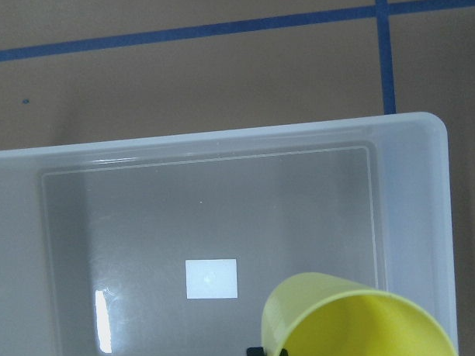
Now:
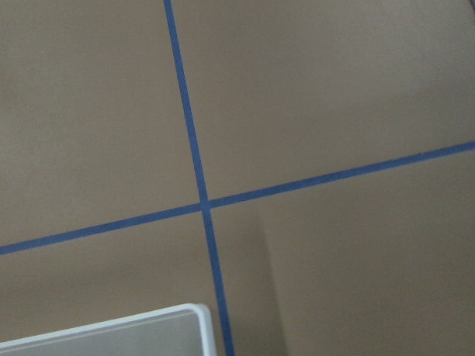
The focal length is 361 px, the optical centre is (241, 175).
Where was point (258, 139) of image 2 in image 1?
out of view
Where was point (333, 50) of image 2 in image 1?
out of view
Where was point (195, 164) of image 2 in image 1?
out of view
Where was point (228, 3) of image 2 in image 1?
out of view
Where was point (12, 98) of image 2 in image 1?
out of view
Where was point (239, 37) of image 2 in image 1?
out of view
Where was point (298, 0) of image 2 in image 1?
out of view
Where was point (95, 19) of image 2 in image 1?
out of view
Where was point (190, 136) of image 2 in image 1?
out of view
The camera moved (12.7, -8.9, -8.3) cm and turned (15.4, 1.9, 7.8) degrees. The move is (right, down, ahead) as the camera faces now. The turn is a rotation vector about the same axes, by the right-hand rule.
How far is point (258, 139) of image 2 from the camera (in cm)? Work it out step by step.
Same point in image 1: out of view, so can't triangulate
Depth ≈ 42.3 cm
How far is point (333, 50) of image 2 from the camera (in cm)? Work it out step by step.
Same point in image 1: out of view, so can't triangulate
Depth ≈ 44.5 cm
